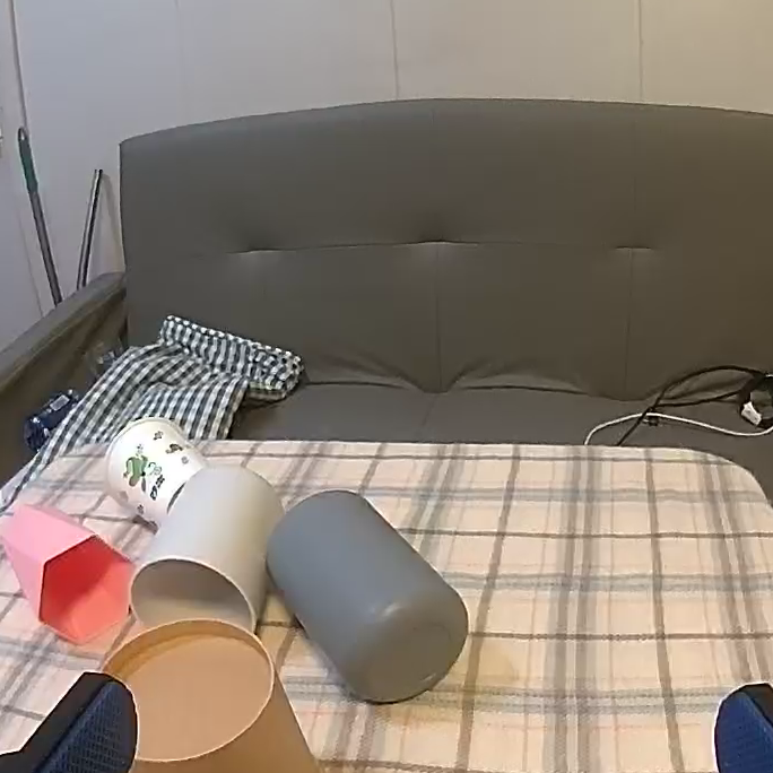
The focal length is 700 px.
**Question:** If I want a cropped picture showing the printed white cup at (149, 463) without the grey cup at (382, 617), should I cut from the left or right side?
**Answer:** right

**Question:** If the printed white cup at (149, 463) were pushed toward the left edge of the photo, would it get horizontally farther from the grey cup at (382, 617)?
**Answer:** yes

